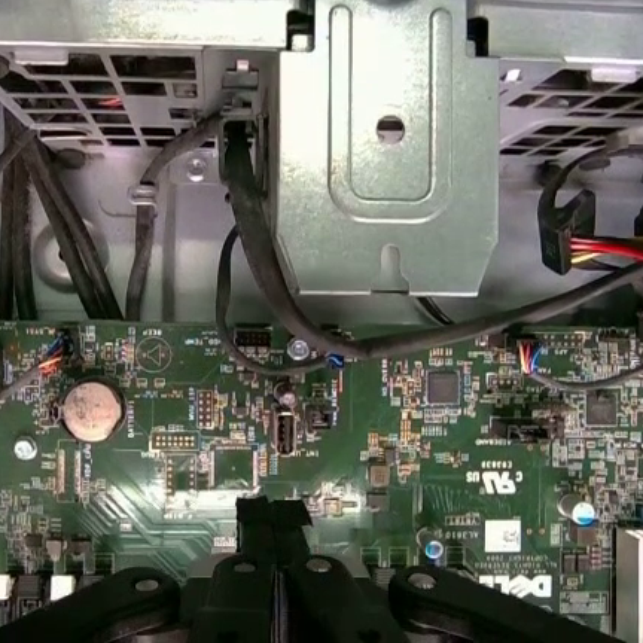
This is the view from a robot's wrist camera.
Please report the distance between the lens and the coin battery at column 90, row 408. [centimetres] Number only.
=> 19.8
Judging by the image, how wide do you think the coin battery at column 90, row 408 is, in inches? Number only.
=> 0.9
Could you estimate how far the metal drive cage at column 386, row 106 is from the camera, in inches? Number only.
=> 5.0
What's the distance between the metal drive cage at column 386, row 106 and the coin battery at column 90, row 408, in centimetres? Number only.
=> 13.4
